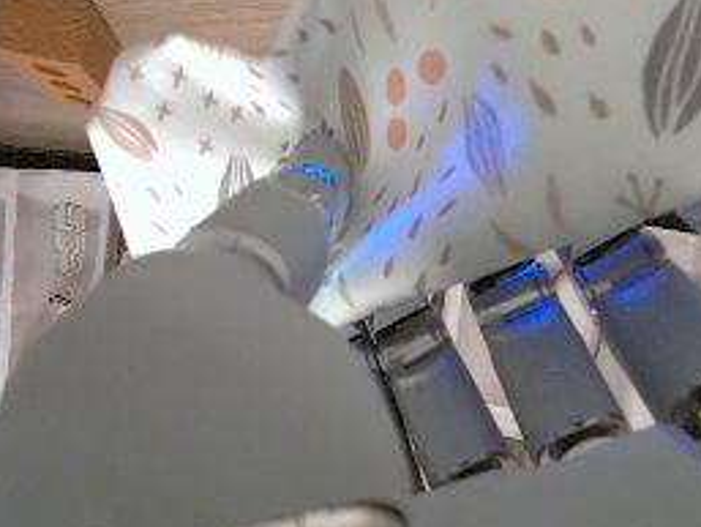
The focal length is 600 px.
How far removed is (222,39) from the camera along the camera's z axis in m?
0.394

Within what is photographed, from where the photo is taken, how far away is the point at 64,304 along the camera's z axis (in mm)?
850

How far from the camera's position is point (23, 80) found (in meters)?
0.567

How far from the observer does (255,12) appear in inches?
13.89

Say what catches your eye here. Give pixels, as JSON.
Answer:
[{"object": "palm", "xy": [268, 511]}]

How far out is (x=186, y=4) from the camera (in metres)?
0.357

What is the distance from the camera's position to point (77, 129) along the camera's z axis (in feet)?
2.419

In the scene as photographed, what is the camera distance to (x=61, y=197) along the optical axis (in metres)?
0.861

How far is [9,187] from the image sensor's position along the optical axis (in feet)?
2.931
